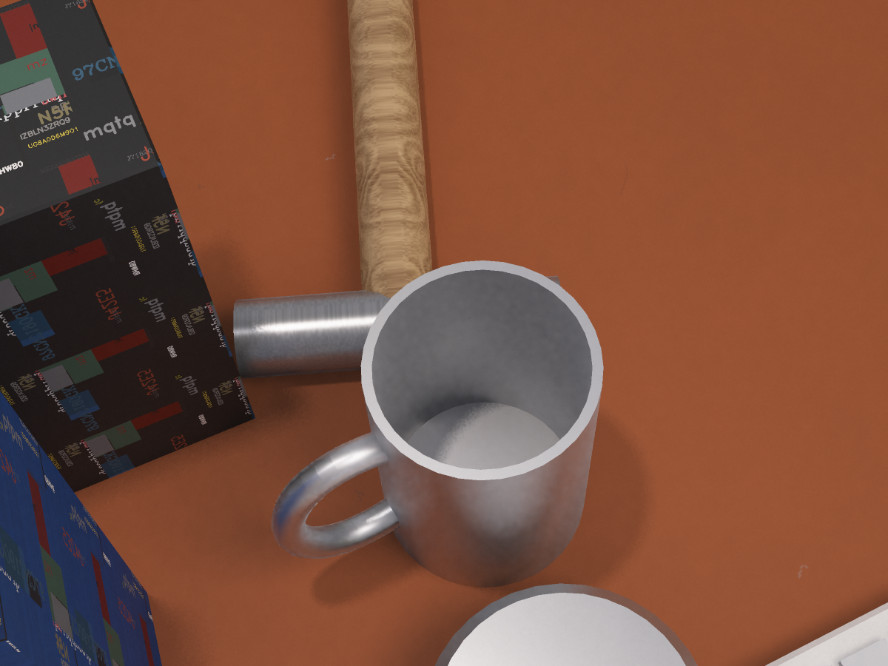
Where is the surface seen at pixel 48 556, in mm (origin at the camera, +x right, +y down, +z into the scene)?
(-91, 52, 344)

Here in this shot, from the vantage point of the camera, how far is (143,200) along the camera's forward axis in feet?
1.232

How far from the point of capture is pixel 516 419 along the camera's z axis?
502 mm

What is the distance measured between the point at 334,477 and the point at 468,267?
70 millimetres

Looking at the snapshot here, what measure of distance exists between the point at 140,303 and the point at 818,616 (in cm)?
23.4

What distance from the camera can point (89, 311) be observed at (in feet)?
1.340

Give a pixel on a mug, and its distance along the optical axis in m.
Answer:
(471, 405), 0.505 m

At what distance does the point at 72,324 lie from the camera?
16.15 inches

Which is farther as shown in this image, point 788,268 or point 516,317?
point 788,268

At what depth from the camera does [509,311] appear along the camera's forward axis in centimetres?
44.3

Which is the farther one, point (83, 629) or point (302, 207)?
point (302, 207)

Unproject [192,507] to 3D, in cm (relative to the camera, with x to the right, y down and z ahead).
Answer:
(-8.4, 5.8, 49.6)

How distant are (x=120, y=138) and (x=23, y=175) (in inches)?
0.99

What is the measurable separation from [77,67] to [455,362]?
15.6 cm

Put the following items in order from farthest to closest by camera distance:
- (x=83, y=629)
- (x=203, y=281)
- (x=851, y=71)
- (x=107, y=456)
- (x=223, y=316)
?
(x=851, y=71)
(x=223, y=316)
(x=107, y=456)
(x=203, y=281)
(x=83, y=629)

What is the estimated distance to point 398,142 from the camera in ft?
1.735

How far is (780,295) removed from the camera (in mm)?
525

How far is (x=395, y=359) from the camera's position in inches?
17.40
